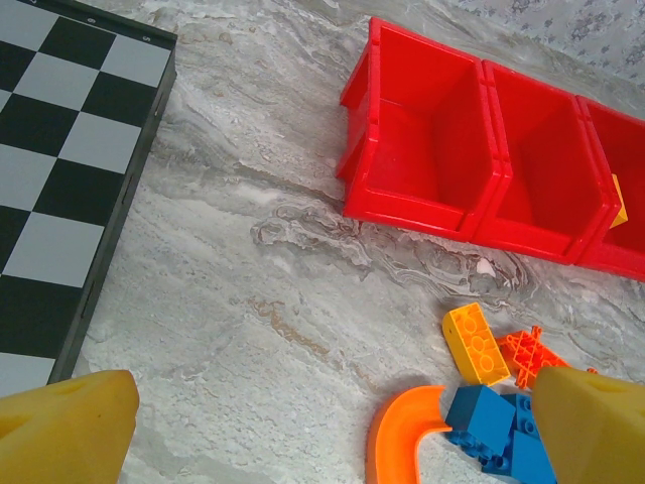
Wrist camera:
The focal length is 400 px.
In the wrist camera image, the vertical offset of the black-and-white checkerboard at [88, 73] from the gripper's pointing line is 6.1cm up.
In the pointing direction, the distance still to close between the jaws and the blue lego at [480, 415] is 13.5cm.
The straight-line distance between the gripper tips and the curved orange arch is 22.0cm.
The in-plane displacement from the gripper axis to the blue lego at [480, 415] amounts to 10.8cm right and 16.4cm down.
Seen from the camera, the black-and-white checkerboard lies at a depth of 28.0cm.
